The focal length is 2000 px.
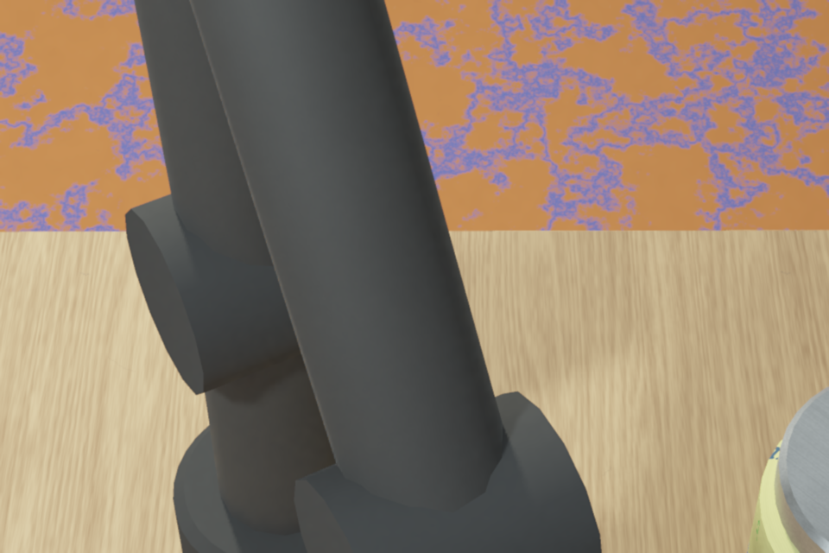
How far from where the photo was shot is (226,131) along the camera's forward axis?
0.51 metres

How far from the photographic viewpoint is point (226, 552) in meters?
0.64

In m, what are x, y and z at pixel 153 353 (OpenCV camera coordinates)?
(-0.096, 0.029, 0.737)

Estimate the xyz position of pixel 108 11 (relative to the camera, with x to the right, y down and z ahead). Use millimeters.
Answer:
(-336, -290, 2191)

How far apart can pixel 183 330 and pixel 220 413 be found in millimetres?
57

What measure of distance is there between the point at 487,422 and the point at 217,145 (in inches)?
3.96

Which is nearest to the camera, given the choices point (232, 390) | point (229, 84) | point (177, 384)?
point (229, 84)

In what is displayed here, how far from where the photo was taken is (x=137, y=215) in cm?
55.5

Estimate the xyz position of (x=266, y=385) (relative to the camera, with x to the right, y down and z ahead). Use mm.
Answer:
(-43, 32, 583)

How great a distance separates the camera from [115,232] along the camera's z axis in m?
0.78

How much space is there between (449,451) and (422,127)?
1587 mm

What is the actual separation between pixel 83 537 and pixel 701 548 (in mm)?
211

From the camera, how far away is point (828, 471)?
57.9cm

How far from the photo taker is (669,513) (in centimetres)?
68.8

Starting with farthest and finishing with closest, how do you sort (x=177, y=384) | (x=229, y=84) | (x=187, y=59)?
(x=177, y=384)
(x=187, y=59)
(x=229, y=84)

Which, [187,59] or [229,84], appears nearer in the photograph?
[229,84]

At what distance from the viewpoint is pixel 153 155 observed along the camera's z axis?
2044mm

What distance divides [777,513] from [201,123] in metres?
0.21

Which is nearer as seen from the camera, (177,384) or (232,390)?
(232,390)

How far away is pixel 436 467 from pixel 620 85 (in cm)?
164.5

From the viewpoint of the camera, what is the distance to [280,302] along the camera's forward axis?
550mm

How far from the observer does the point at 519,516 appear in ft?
1.64

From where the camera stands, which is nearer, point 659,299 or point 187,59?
point 187,59
